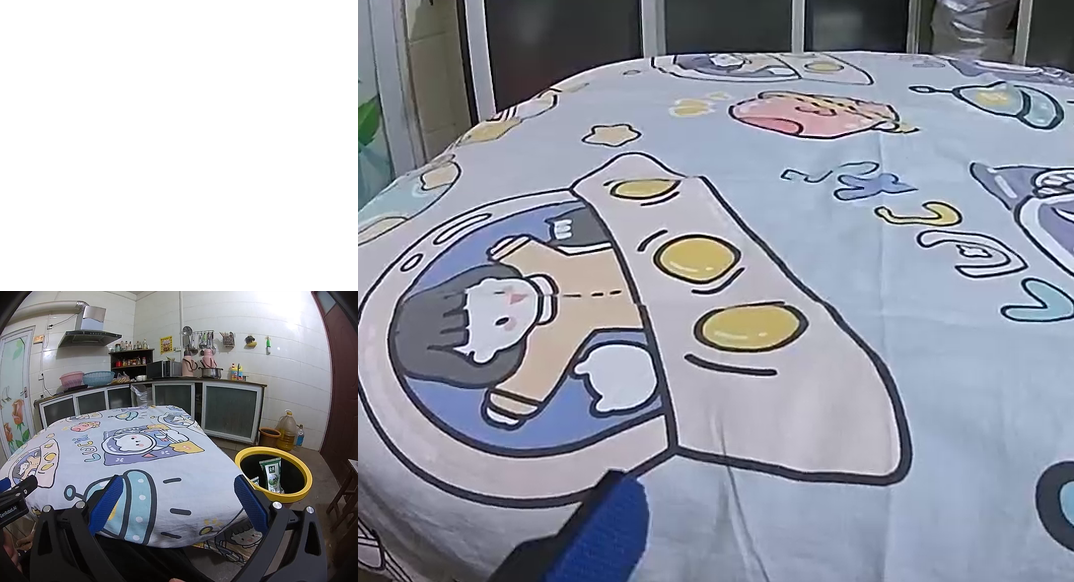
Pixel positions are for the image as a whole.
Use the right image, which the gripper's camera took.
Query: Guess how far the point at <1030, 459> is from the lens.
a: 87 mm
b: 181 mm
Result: b
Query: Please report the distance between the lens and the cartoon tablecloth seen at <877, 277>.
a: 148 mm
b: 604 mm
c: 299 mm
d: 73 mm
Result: c
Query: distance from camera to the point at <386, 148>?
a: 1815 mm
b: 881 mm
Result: a
